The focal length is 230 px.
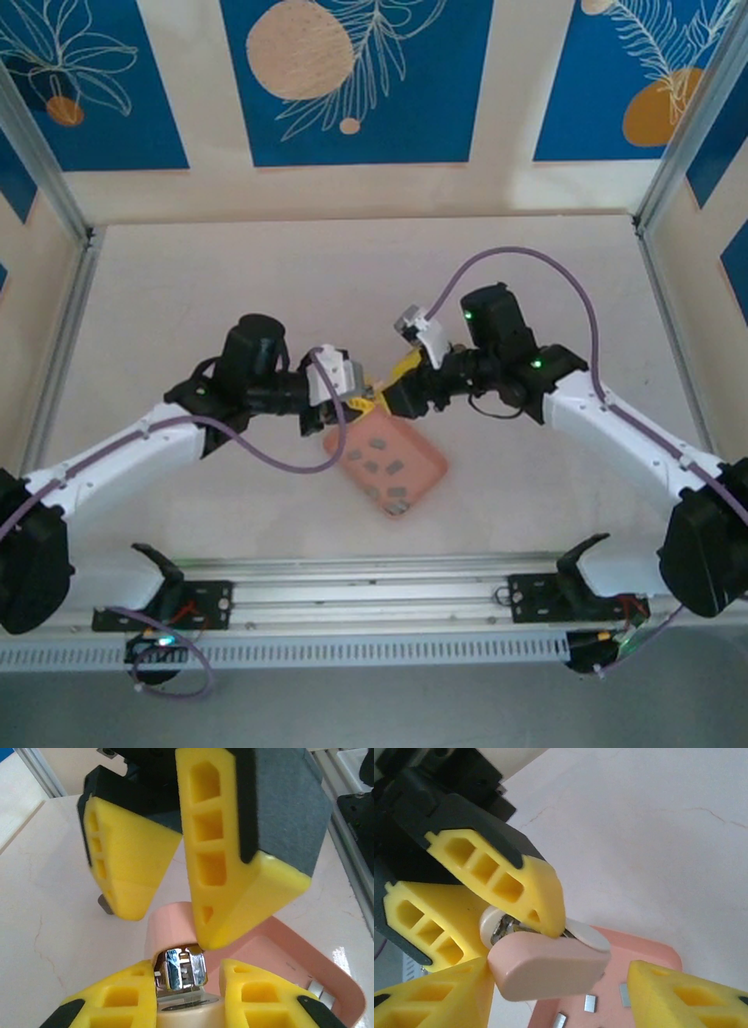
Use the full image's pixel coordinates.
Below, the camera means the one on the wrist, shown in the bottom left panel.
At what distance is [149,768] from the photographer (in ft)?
0.38

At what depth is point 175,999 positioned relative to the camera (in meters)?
0.06

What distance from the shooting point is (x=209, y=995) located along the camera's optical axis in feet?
0.22

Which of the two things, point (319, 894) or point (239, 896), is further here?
point (319, 894)

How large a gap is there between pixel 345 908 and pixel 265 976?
285mm

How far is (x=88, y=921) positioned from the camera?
36.5cm

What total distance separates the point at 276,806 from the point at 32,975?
1.284 ft

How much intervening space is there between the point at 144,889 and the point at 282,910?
24.0 centimetres

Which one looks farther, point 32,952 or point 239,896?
point 32,952

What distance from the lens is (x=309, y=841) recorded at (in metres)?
0.07

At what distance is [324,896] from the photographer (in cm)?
30.9

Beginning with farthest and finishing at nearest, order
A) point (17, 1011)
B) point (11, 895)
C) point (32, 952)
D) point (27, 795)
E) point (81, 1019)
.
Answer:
point (27, 795)
point (11, 895)
point (32, 952)
point (17, 1011)
point (81, 1019)

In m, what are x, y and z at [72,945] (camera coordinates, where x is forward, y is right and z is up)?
(0.343, -0.173, -0.088)

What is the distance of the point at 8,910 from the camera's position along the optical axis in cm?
41.7

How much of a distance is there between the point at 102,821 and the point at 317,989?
0.26m

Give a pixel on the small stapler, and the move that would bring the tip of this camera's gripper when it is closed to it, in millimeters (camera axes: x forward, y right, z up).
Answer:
[178,967], offset (-19, -4, 9)

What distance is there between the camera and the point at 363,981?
0.788 feet

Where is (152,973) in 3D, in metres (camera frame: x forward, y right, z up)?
(0.076, -0.012, -0.029)
